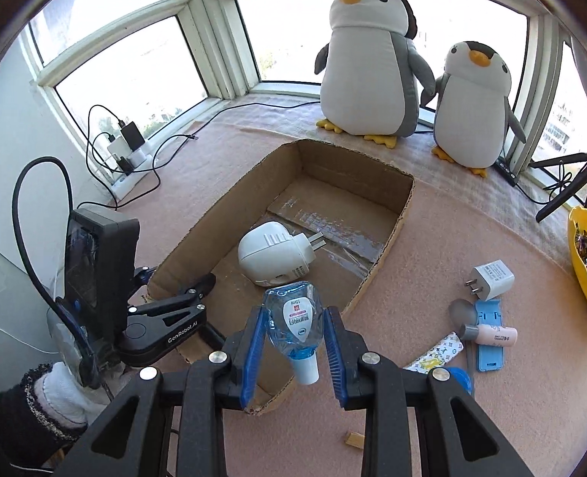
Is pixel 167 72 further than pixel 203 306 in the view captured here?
Yes

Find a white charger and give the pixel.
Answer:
(492, 279)

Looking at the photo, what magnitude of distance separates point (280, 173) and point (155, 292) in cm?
20.7

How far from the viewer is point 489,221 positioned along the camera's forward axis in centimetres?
23.8

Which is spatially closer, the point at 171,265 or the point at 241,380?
the point at 241,380

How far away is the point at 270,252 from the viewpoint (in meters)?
0.203

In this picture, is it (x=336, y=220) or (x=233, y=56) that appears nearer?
(x=336, y=220)

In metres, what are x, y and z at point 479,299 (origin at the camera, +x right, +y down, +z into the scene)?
(0.197, 0.060, 0.184)

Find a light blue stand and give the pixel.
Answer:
[491,357]

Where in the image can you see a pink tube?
(496,333)

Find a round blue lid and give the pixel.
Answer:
(458, 378)

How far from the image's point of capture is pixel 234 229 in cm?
27.2

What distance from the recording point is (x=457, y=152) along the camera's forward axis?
28.6 cm

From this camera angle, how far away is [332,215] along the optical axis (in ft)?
0.909

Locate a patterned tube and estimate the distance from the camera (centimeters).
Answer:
[437,353], 16.6 centimeters

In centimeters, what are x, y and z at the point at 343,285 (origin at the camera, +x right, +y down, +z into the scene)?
(4.9, 4.6, 22.8)

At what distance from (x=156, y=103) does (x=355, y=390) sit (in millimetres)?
693

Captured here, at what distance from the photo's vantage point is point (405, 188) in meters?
0.226

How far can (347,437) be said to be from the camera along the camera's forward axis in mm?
143

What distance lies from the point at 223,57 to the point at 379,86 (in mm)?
459

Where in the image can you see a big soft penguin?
(369, 64)

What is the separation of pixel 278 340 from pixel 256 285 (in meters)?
0.137

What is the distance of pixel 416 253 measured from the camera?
23.6 centimetres
